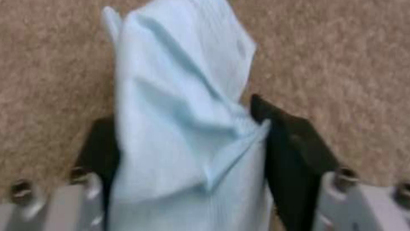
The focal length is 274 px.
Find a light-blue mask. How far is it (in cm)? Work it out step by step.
Position in the image: (187, 141)
Edges: (116, 137), (267, 134)
Size in pixels = sqrt((267 - 116)^2 + (137 - 134)^2) = 151 px
Actual size ≈ 6.1 cm
Distance = focal length * actual size / size in pixels = 274 * 6.1 / 151 = 11.1 cm
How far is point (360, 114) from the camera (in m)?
0.148
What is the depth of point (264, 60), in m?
0.163
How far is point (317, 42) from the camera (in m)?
0.174
